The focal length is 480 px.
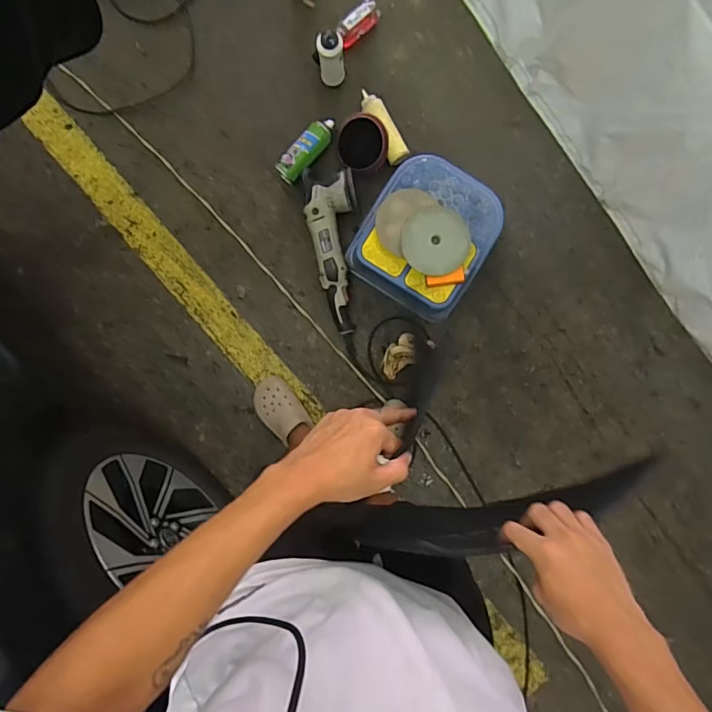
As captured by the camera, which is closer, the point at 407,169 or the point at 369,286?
the point at 407,169

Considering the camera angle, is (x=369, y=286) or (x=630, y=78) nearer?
(x=630, y=78)

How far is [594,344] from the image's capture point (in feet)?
4.198

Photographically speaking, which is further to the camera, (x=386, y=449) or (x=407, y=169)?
(x=407, y=169)

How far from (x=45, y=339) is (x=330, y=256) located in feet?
2.582

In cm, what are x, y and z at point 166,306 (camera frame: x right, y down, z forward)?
(-50.3, -13.1, 128.7)

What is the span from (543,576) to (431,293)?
2.252 ft

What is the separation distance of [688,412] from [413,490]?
0.767 meters

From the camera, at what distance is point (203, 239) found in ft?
4.235

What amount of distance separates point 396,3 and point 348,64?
18.5 cm

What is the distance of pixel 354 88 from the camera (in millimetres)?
1242

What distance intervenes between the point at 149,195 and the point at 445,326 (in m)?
0.851

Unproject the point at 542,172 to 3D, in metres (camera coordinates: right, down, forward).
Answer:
(0.478, -0.471, 1.241)

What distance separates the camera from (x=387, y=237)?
3.355 feet

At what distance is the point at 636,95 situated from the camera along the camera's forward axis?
2.335 feet

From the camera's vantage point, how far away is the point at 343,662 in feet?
1.202

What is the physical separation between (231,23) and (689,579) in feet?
6.200

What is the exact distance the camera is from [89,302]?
4.124 ft

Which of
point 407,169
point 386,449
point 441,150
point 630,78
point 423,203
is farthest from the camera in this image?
point 441,150

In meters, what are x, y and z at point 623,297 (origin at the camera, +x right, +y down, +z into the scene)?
(0.692, -0.150, 1.252)

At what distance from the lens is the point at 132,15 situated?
1.250 metres

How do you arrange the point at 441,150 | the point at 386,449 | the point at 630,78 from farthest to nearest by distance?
the point at 441,150, the point at 630,78, the point at 386,449

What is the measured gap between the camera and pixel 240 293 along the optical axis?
4.220 feet
